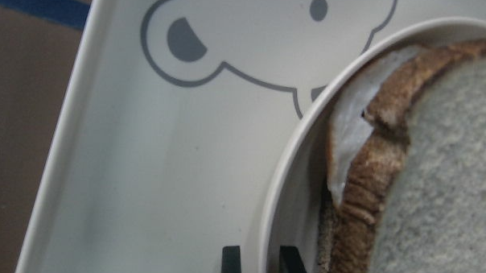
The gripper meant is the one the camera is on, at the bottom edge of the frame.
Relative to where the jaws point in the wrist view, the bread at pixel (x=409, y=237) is 21 mm up.
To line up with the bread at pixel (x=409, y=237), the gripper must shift right.
